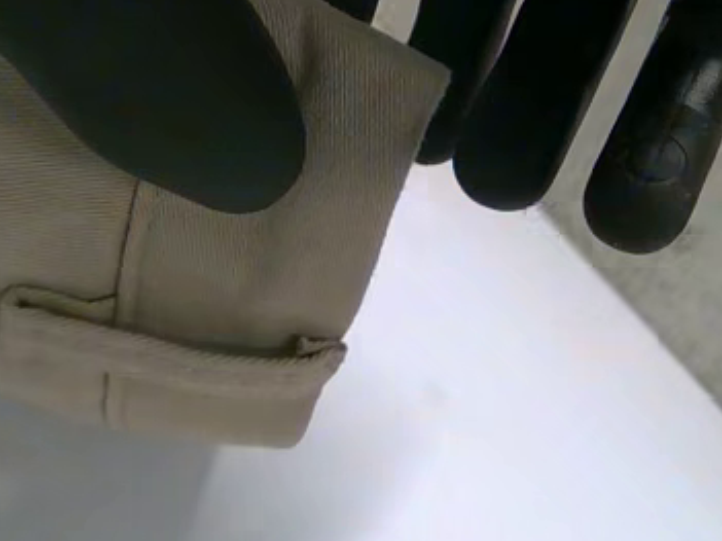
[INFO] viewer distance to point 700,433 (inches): 23
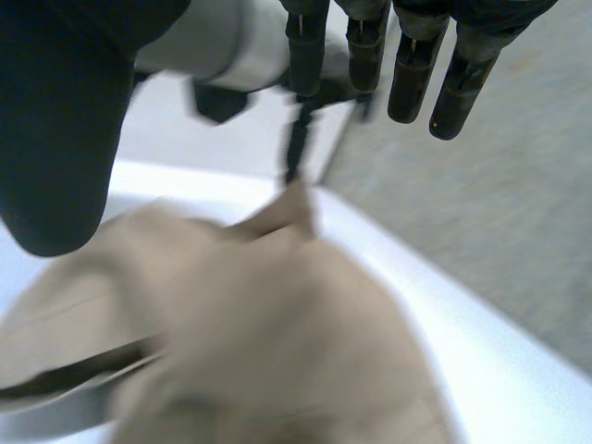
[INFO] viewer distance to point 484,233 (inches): 27
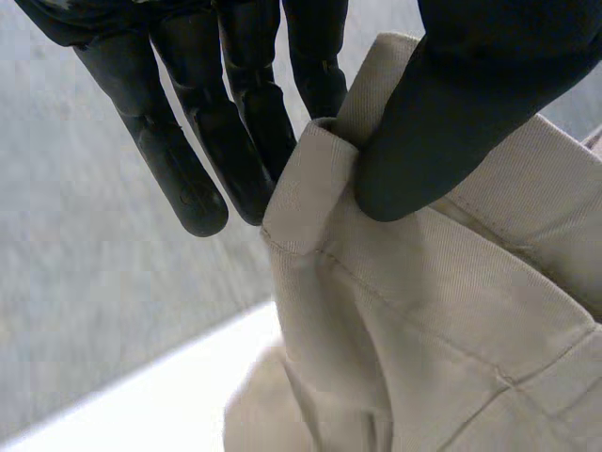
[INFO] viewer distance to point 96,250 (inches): 22
